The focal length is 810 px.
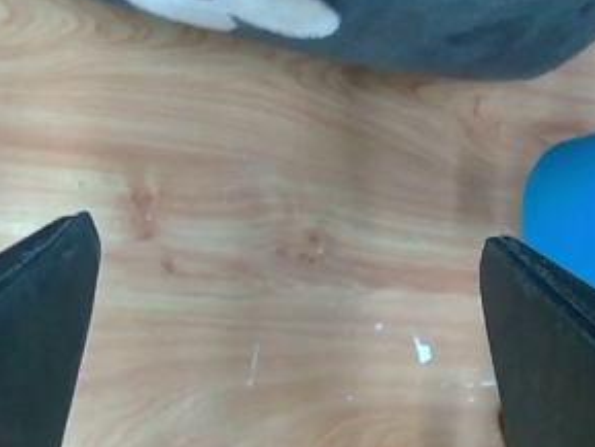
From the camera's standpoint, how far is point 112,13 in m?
0.420

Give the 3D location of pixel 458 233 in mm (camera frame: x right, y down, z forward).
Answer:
(91, 5, 460)

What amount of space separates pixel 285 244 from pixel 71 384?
29.2 cm

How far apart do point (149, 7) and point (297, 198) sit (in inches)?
5.44

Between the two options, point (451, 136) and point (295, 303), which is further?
point (451, 136)

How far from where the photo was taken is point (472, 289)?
1.502 ft

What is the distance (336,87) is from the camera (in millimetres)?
452

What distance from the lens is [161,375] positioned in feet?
1.319

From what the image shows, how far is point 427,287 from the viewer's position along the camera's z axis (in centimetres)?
45.0

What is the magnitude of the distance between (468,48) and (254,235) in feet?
0.488

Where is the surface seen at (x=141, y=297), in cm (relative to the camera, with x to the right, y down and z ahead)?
(-7.8, 3.6, 40.5)

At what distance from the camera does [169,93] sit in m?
0.424

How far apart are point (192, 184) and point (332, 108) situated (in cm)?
9.2

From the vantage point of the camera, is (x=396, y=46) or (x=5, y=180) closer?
(x=396, y=46)

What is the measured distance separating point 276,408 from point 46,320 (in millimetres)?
306

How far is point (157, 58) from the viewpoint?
1.392 ft

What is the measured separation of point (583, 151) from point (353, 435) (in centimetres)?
19.2

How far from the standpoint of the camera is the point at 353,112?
1.486ft

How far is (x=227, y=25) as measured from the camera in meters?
0.347

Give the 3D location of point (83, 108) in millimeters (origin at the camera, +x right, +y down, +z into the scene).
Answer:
(-110, -59, 409)

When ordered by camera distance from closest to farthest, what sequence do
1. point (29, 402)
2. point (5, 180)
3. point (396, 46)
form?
point (29, 402) → point (396, 46) → point (5, 180)

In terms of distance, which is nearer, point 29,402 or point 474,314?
point 29,402

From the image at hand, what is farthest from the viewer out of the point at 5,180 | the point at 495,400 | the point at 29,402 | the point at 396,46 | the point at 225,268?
the point at 495,400
